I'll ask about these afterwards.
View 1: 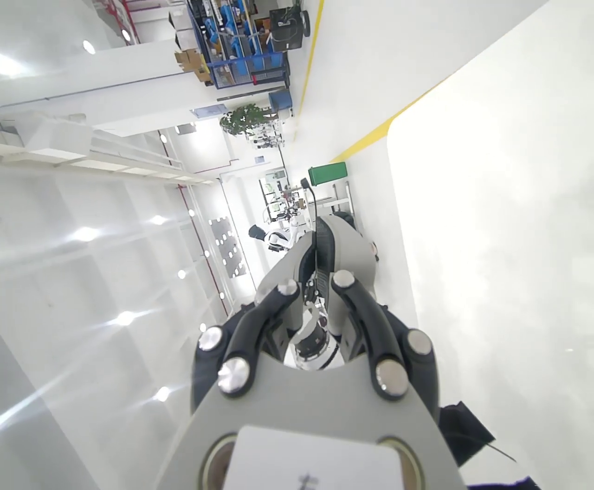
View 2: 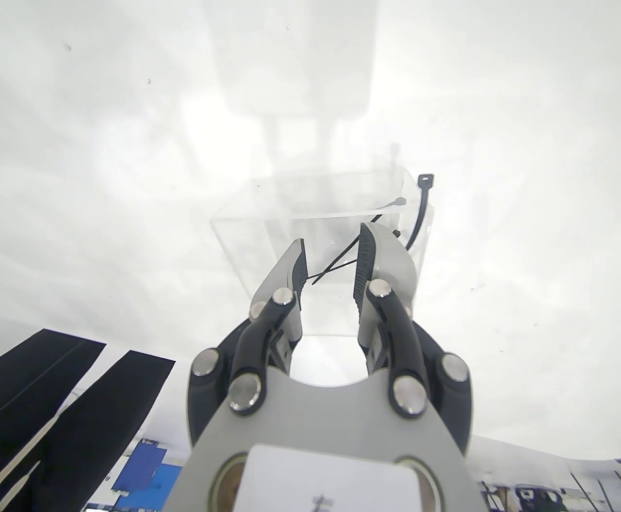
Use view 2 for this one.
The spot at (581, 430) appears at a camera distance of 1.0ft.
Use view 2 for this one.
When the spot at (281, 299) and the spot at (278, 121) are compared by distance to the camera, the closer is the spot at (281, 299).
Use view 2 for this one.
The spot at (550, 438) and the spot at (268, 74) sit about 2.0ft from each other.
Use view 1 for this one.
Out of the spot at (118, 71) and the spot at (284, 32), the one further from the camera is the spot at (118, 71).
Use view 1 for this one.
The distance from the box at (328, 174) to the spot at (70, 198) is 15.3ft.
